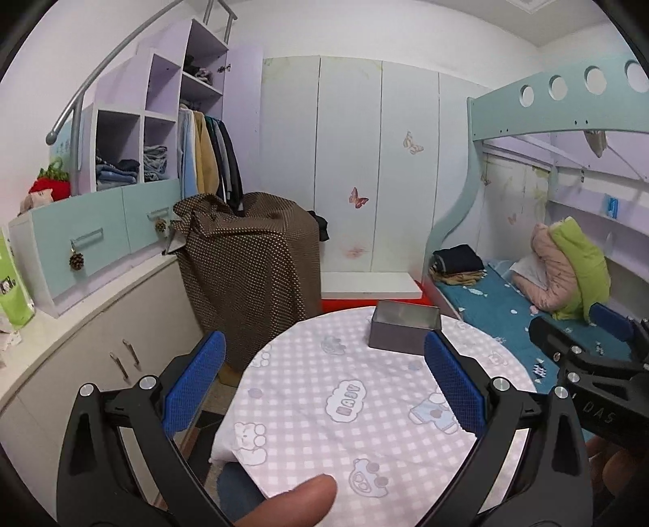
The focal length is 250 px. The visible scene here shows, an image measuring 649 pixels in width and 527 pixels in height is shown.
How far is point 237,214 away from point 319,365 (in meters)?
1.14

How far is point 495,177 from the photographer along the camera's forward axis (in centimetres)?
141.1

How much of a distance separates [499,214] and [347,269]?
1226mm

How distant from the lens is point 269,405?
0.35 metres

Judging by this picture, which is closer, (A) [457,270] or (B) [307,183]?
(A) [457,270]

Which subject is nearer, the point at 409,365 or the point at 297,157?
the point at 409,365

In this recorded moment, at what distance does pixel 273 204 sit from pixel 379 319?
987 mm

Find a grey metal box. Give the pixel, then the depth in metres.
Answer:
(402, 330), 0.456 metres

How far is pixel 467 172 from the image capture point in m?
1.42

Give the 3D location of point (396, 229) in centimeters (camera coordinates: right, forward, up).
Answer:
(47.1, 159.2, 20.8)

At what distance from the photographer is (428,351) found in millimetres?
104

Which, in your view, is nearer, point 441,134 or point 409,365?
point 409,365

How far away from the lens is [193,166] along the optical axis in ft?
3.13

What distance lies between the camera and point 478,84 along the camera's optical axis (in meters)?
1.18

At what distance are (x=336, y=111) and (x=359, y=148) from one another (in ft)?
0.93

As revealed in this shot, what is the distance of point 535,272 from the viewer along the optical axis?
112.8cm

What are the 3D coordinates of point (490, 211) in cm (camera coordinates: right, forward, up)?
(120.2, 149.5, 35.8)

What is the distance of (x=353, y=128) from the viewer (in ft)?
4.54

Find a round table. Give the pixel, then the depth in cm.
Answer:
(364, 409), 34.3 cm
